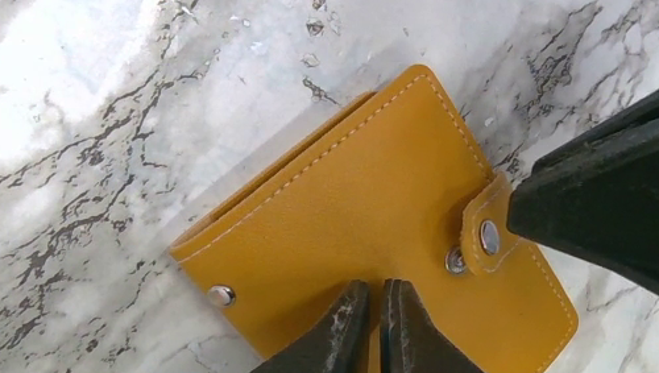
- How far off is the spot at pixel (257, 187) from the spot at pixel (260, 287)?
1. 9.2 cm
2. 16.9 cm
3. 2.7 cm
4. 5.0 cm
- 3.
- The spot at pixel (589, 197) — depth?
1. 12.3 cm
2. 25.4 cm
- 1.
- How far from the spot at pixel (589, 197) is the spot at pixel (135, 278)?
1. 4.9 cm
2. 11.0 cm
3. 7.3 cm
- 2.
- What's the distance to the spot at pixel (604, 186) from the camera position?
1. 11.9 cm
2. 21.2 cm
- 1.
